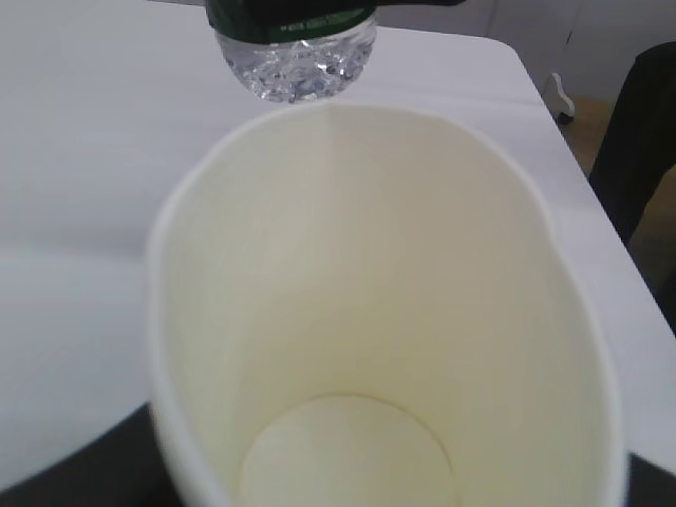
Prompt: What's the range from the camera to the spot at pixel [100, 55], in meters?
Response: 0.372 meters

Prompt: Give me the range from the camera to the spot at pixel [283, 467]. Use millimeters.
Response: 148 millimeters

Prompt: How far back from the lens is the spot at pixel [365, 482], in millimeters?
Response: 146 millimeters

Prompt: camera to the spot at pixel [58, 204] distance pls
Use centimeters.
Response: 24.7 centimeters

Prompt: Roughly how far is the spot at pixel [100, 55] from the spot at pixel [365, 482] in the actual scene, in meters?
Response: 0.348 meters

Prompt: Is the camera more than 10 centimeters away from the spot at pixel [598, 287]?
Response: Yes

